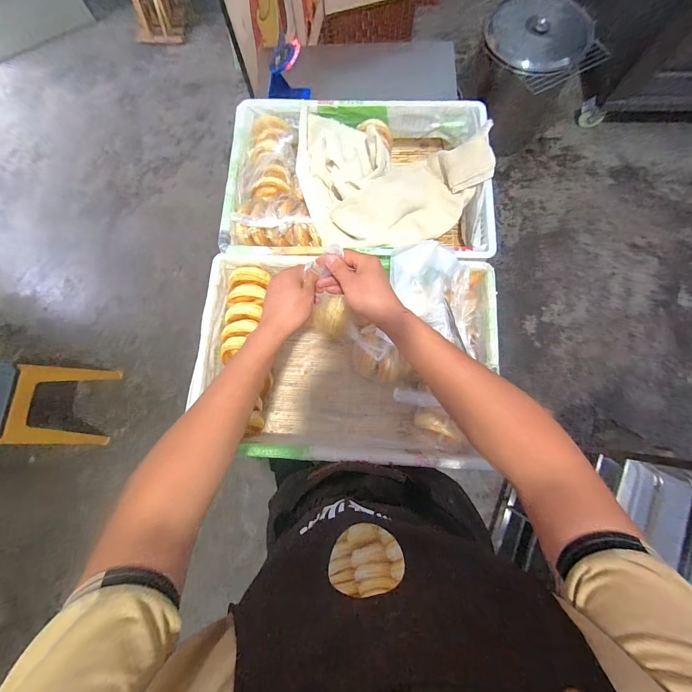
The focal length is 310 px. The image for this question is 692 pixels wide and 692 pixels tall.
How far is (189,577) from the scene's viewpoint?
1.332 meters

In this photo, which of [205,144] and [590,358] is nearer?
[590,358]

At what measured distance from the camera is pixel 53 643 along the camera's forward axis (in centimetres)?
21.0

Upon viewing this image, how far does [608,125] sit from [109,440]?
3311 mm

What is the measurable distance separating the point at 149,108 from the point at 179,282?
1261 millimetres

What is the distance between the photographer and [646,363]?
4.922ft

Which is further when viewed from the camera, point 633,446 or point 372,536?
point 633,446

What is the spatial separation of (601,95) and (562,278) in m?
1.161

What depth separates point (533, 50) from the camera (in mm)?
1409

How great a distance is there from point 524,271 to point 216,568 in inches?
84.69

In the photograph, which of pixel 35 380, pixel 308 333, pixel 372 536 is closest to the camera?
pixel 372 536

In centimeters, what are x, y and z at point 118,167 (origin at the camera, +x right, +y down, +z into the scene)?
(-136.7, -106.7, 183.3)

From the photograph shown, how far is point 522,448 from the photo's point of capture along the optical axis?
0.342m

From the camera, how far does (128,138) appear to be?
1.896m

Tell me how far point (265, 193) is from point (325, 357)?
1.352 feet

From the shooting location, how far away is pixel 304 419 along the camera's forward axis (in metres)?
0.703

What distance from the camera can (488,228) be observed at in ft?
2.181

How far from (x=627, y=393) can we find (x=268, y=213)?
1793mm

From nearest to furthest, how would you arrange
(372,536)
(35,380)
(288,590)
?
(288,590), (372,536), (35,380)

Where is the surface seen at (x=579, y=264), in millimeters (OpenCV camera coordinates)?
(1320, -459, 1742)

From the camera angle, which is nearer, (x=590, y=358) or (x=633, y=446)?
(x=633, y=446)

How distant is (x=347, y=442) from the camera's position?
0.686 meters

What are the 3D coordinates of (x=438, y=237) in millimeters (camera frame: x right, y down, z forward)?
(234, -276, 784)
